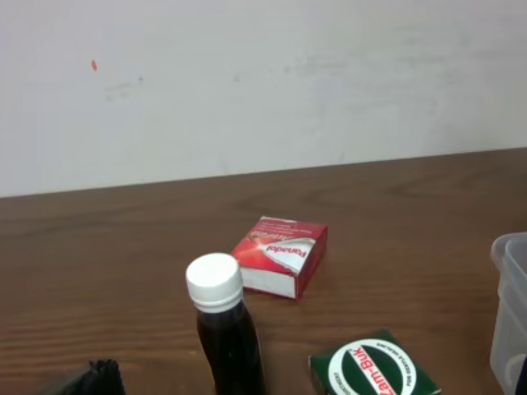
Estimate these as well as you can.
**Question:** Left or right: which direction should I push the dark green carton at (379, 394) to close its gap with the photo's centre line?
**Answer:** Left.

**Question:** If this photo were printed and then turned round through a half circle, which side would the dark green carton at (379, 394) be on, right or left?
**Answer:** Left.

